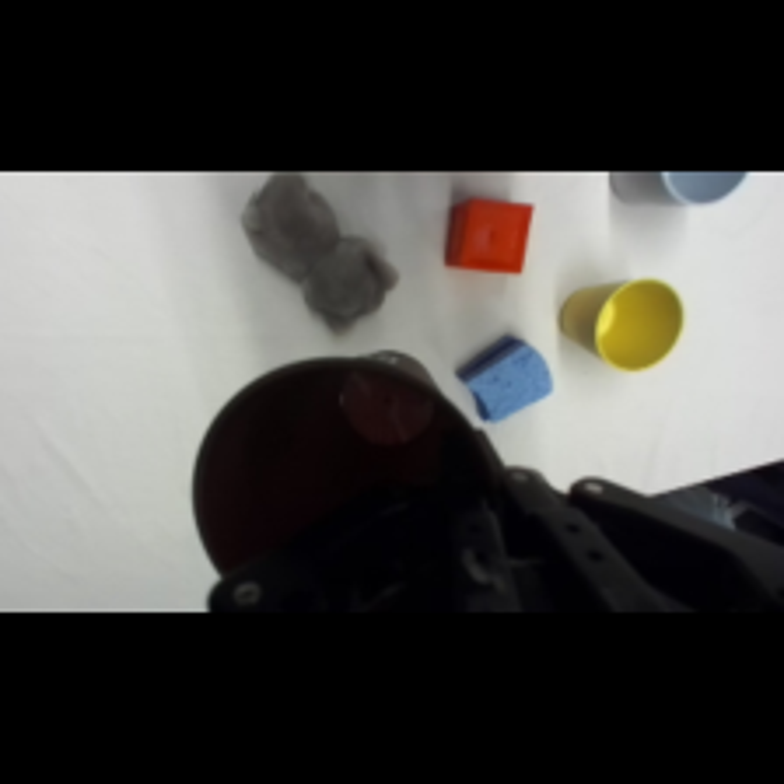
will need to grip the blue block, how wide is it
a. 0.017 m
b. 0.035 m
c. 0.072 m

c. 0.072 m

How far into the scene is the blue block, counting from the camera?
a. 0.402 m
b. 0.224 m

a. 0.402 m

